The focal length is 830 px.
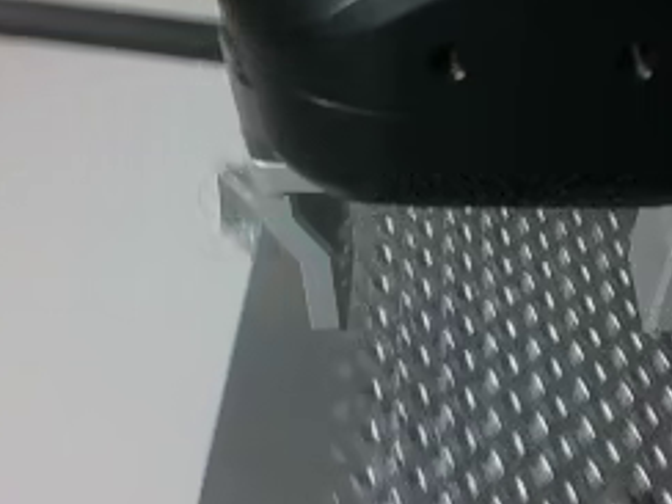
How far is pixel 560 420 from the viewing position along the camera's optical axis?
34.8cm

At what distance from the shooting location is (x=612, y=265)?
0.412 metres

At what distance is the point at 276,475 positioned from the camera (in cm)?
32.9

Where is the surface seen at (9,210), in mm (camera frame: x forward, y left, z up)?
(449, 164, 21)

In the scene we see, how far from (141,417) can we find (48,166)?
0.181 meters

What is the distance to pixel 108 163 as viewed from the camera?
0.481 m

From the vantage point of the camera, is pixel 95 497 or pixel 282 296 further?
pixel 282 296

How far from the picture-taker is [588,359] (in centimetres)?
37.1

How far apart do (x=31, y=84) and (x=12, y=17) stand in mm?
87

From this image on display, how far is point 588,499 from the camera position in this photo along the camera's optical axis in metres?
0.323

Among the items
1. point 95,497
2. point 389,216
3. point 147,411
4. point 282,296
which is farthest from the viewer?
point 389,216

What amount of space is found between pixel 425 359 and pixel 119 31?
347mm

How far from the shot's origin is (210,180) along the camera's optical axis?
0.471m

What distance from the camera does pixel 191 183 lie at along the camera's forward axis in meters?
0.470

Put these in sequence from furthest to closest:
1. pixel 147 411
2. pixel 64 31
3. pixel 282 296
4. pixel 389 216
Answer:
1. pixel 64 31
2. pixel 389 216
3. pixel 282 296
4. pixel 147 411

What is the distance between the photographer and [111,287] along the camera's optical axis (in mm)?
411

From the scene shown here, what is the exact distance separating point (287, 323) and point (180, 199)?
0.115 meters

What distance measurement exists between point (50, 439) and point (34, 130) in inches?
8.44

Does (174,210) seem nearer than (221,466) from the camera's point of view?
No

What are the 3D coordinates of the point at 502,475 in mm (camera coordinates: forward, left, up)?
(330, -67, -90)

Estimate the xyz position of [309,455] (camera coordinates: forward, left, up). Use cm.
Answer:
(33.5, 1.0, -8.1)

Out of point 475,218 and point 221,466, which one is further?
point 475,218

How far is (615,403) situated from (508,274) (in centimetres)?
8.5
